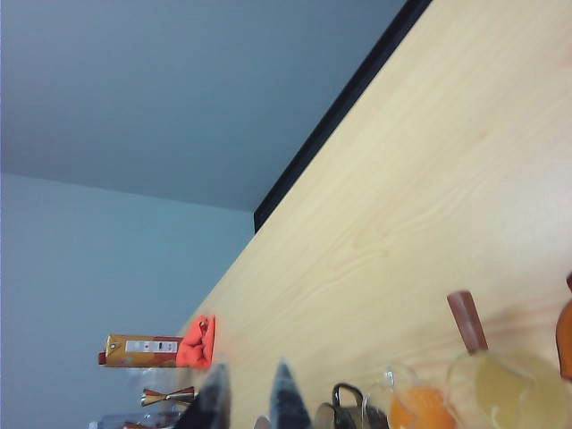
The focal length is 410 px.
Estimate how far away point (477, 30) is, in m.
0.395
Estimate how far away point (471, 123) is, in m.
0.387
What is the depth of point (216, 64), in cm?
169.7
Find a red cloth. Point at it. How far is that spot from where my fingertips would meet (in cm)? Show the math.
Where the fingertips would meet: pixel (253, 371), depth ~ 9.6 cm
Red cloth: pixel (197, 344), depth ~ 103.3 cm
Forward = object depth - fingertip depth = 103.3 - 9.6 = 93.7 cm
Right of the fingertips ~ -22.7 cm
Down from the fingertips ~ 29.6 cm
Straight-line distance = sqrt(forward**2 + right**2 + down**2) = sqrt(93.7**2 + (-22.7)**2 + 29.6**2) = 100.9 cm
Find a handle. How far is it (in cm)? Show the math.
Position in the image: (461, 304)
Edges: (457, 325), (478, 318)
Span in pixels = sqrt((478 - 457)**2 + (325 - 318)**2) = 22 px
Actual span ~ 1.6 cm
Depth = focal length * actual span / span in pixels = 410 * 1.6 / 22 = 29.8 cm
